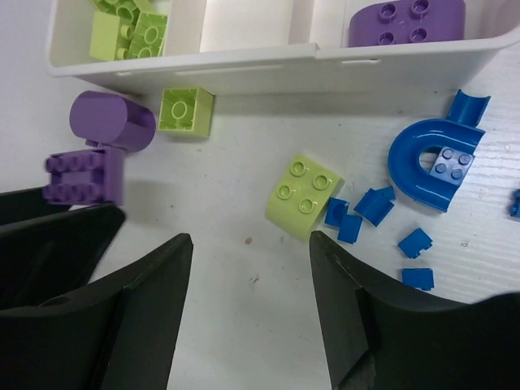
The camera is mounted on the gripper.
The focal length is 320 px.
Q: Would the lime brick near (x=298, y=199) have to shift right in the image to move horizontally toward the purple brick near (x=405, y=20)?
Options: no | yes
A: yes
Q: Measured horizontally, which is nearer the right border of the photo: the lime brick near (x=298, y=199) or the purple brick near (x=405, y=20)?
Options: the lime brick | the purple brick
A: the purple brick
